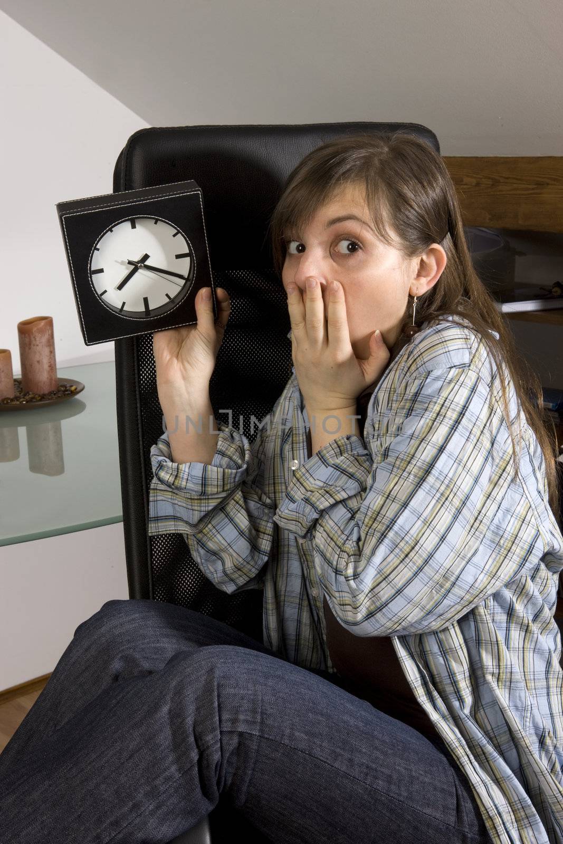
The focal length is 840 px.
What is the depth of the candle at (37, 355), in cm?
162.1
